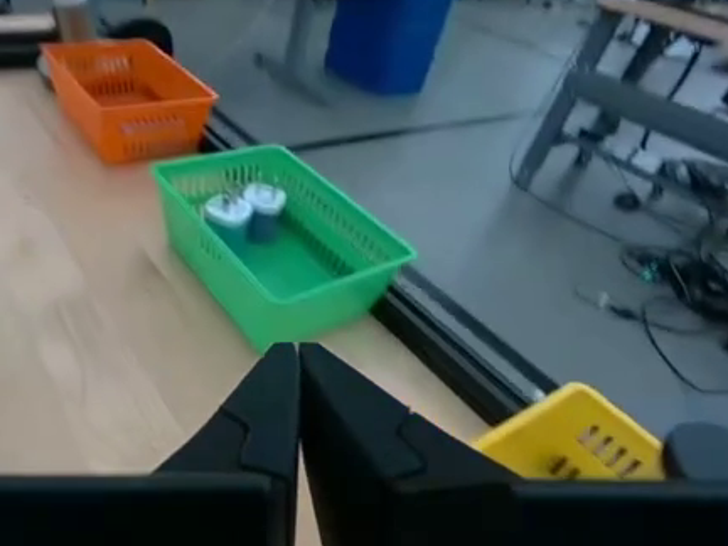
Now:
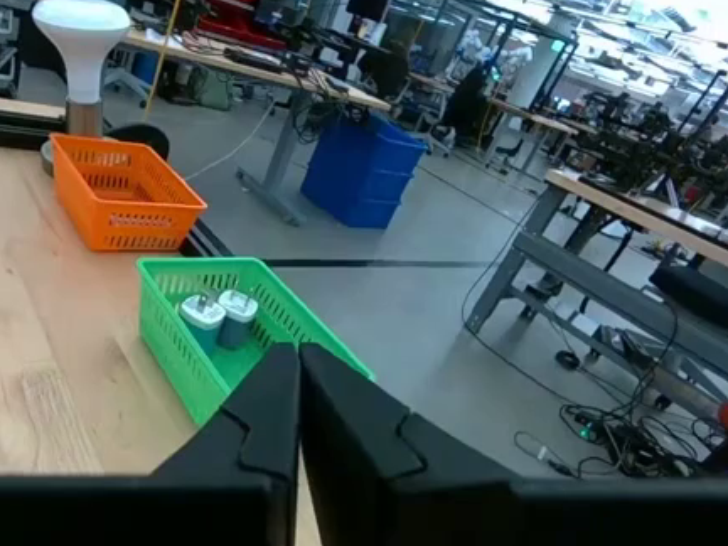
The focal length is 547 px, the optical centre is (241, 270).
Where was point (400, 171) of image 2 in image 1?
[430, 24]
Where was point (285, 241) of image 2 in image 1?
[312, 122]
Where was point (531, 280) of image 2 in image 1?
[584, 122]
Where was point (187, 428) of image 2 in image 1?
[226, 328]
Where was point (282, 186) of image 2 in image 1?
[304, 62]
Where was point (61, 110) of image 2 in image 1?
[50, 18]
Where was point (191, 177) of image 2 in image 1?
[201, 68]
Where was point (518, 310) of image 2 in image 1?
[571, 157]
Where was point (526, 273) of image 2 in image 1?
[578, 115]
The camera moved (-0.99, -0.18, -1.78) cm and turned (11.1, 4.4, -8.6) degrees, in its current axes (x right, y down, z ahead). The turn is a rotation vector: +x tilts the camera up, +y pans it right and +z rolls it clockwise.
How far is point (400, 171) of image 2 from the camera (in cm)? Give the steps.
In image 1: (430, 24)
Lens distortion: small
Without the rotation = (430, 24) rotated by (-11.1, -4.4, 8.6) degrees = (399, 171)
Shift in x = 399 - 400 = -1 px, too small to triangulate
Depth by eye ~ 326.3 cm
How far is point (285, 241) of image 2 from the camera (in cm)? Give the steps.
In image 1: (312, 122)
Lens distortion: small
Without the rotation = (312, 122) rotated by (-11.1, -4.4, 8.6) degrees = (281, 240)
Shift in x = 281 - 285 = -4 px, too small to triangulate
Depth by eye ~ 280.3 cm
